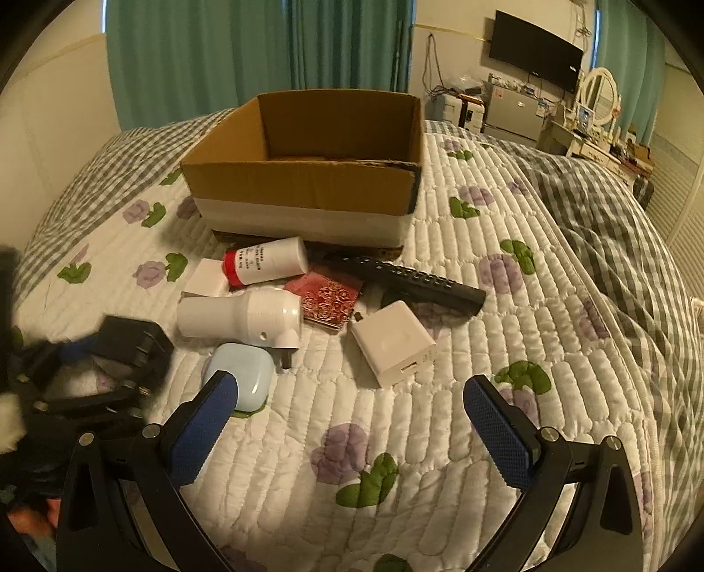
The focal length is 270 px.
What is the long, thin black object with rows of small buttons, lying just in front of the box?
a remote control
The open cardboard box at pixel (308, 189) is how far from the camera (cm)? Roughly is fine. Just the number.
20
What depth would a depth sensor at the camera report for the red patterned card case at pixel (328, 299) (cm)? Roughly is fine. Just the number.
24
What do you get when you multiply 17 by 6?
one hundred and two
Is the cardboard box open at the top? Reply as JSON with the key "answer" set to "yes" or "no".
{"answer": "yes"}
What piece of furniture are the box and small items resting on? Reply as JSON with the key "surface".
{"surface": "bed"}
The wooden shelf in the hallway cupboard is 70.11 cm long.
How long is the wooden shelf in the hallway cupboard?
The wooden shelf is 70.11 cm long.
